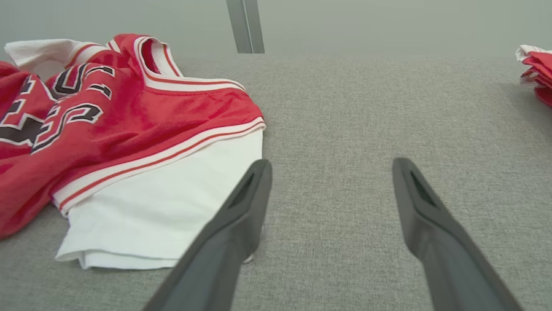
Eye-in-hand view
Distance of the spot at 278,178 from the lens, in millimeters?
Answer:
Roughly 237 mm.
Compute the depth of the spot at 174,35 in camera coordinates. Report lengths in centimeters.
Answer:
Roughly 83.2 cm from the viewpoint.
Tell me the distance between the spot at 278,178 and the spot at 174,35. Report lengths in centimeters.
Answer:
~73.5 cm
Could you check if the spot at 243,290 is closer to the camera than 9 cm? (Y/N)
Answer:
N
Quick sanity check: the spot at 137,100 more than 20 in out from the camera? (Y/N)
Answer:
N
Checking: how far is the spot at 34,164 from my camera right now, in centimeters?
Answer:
Depth: 23.0 cm.
